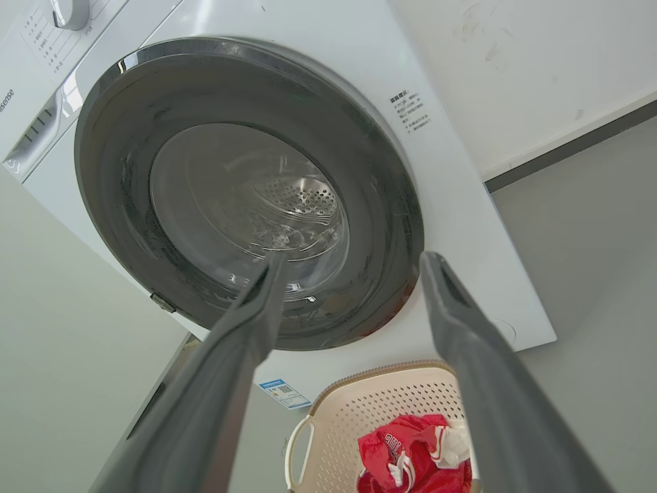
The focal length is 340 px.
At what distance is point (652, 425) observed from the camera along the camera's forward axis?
42.2 cm

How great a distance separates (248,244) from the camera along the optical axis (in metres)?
0.60

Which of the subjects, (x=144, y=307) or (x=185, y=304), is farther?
(x=144, y=307)

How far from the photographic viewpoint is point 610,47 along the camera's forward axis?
0.77 metres

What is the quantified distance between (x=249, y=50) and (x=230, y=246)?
0.36 m

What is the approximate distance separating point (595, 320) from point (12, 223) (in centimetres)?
162.1

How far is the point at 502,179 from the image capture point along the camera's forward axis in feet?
3.27

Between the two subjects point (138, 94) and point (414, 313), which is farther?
point (414, 313)

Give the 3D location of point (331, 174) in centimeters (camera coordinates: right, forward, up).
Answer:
(0.3, 40.3, 8.6)

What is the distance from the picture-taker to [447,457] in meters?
0.48

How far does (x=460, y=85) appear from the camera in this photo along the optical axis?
88.0 centimetres

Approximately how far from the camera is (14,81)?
448 mm

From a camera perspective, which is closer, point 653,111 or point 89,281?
point 653,111

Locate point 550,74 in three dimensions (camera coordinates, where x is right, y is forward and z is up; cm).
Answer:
(57.2, 82.3, 44.4)

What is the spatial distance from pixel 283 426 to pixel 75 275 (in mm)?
936

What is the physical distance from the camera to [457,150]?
1.298 ft

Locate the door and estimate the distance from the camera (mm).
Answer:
(117, 172), 466 mm

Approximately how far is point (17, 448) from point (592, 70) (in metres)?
1.88
